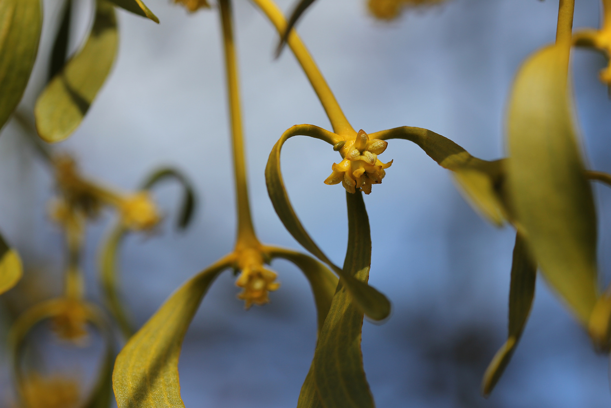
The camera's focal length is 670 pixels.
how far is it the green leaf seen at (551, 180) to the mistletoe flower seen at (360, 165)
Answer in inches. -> 1.6 in
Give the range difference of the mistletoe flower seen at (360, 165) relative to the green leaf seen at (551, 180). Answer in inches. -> 1.3 in
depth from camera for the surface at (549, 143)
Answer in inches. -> 3.2 in
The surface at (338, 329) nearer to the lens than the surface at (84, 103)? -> yes
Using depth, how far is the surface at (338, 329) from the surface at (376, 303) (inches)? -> 0.7 in
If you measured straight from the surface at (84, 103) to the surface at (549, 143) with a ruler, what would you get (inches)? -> 3.8 in
